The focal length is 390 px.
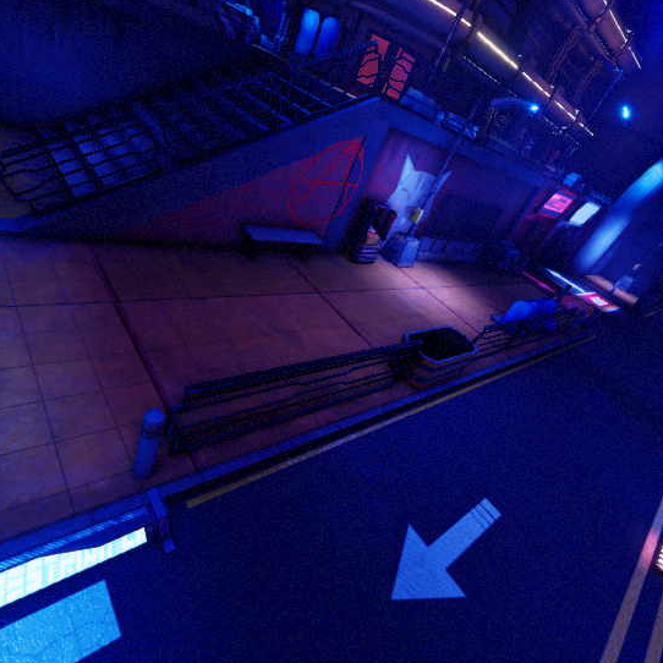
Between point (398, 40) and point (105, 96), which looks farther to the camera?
point (398, 40)

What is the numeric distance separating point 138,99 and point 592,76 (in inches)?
1176

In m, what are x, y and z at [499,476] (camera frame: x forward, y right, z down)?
(7.70, 3.31, 2.86)

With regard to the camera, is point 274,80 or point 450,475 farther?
point 274,80

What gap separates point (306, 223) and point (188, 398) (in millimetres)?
8393

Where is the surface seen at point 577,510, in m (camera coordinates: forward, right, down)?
(7.78, 4.91, 3.58)

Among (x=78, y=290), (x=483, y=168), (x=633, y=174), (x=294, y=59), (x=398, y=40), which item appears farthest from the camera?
(x=633, y=174)

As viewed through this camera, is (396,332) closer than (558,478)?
No

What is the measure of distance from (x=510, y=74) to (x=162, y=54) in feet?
58.1

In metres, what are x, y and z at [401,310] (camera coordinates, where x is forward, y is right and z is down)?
(11.77, 2.11, -0.63)

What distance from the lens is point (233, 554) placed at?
466 cm

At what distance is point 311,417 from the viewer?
6721 mm

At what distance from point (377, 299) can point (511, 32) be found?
61.7ft

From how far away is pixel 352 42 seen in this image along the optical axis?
18.5m

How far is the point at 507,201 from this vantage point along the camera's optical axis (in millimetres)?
19047

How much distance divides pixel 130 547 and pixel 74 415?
1.91 m

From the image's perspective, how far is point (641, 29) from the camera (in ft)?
91.9

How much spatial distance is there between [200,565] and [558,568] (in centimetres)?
573

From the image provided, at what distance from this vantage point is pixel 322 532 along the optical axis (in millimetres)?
5326

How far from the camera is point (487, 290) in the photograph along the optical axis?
16.8 metres

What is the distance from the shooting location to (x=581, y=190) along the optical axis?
31.0 meters

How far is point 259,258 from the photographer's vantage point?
10859mm

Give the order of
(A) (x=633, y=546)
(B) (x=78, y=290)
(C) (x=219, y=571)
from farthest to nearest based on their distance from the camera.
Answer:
(A) (x=633, y=546) > (B) (x=78, y=290) > (C) (x=219, y=571)
